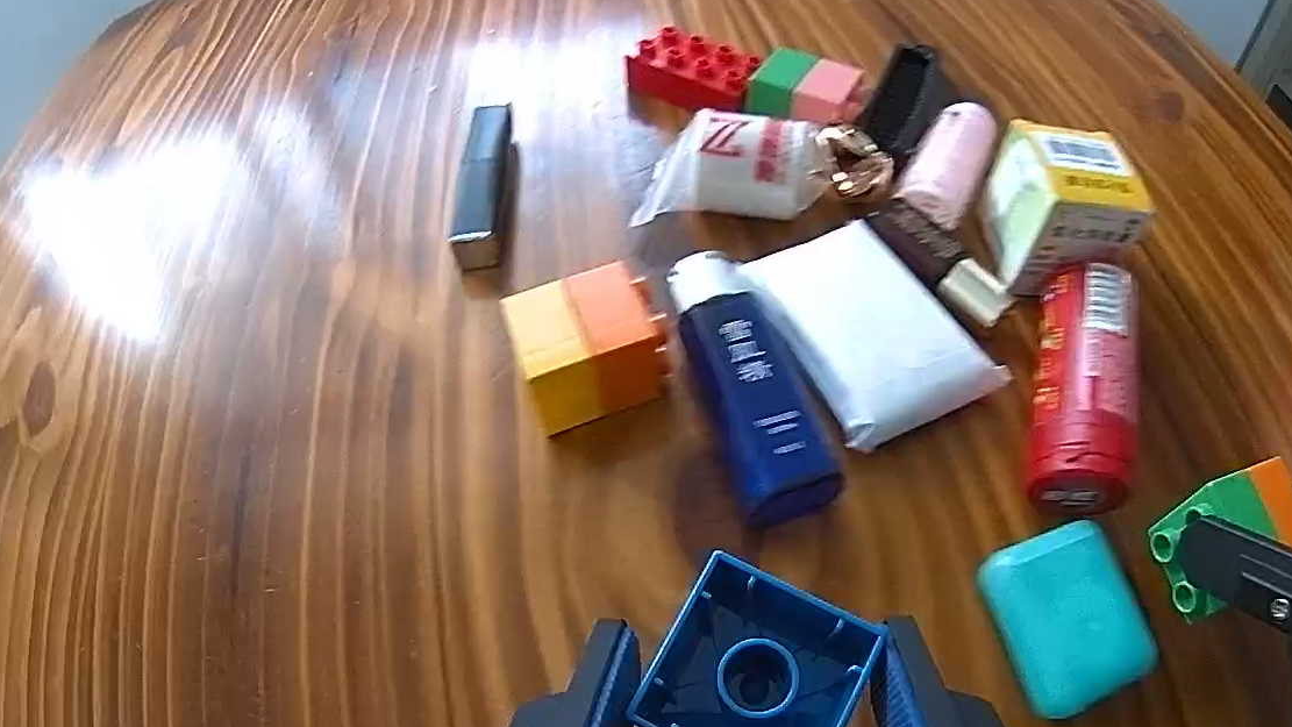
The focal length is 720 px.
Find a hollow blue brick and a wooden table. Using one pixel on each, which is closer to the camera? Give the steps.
Hollow blue brick: at (755, 682), depth ≈ 11.4 cm
Wooden table: at (237, 493), depth ≈ 19.4 cm
Compare the depths: 11.4 < 19.4
Closer: hollow blue brick
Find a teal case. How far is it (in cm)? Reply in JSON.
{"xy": [1065, 618], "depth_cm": 17.8}
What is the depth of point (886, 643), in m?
0.111
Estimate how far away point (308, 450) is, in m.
0.203
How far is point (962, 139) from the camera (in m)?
0.258
